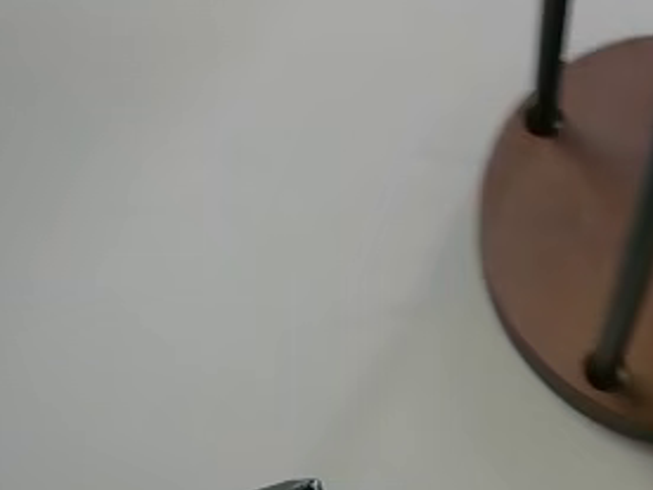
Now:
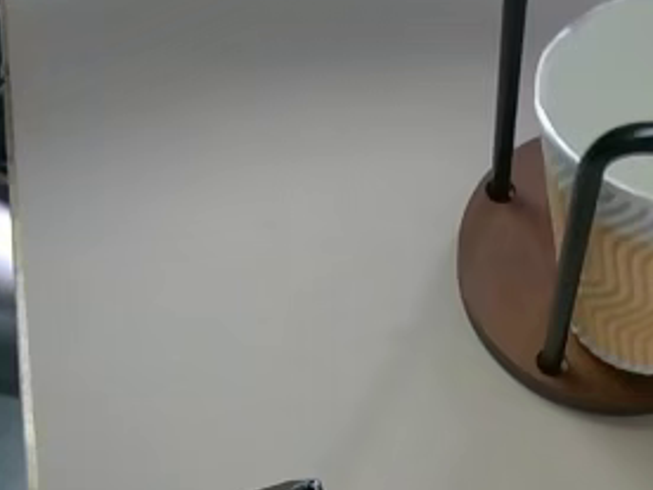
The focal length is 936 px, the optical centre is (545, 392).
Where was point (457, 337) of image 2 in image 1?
[473, 326]
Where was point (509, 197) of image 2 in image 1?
[556, 130]
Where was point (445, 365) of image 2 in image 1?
[454, 365]
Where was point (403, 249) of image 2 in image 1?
[404, 201]
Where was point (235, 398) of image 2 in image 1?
[153, 399]
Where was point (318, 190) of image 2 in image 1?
[292, 115]
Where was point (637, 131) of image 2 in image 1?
out of view
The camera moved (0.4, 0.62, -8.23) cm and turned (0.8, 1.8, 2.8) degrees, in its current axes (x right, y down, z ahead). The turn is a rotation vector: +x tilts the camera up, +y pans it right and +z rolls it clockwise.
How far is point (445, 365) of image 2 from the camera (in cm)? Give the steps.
In image 1: (454, 365)
Lens distortion: small
With the camera's turn undone = (454, 365) rotated by (-0.8, -1.8, -2.8) degrees = (423, 383)
Disparity in x = 423 − 445 = -22 px
Pixels from centre = 423 − 545 = -122 px
Depth = (focal length × move right − pixels from centre × move ahead) / disparity = (936 × 0.4 − (-122) × (-8.23)) / (-22) = (374.4 − 1004.06) / (-22) = -629.66 / (-22) = 28.6 cm
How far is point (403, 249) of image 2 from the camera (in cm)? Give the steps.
In image 1: (404, 201)
Lens distortion: small
With the camera's turn undone = (404, 201) rotated by (-0.8, -1.8, -2.8) degrees = (365, 221)
Disparity in x = 365 − 403 = -38 px
Pixels from centre = 365 − 545 = -180 px
Depth = (focal length × move right − pixels from centre × move ahead) / disparity = (936 × 0.4 − (-180) × (-8.23)) / (-38) = (374.4 − 1481.4) / (-38) = -1107 / (-38) = 29.1 cm
